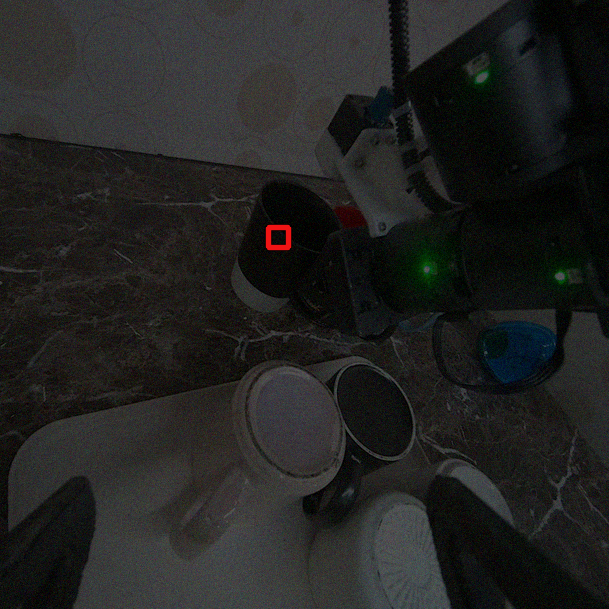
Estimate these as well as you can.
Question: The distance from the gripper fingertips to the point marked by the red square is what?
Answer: around 224 millimetres

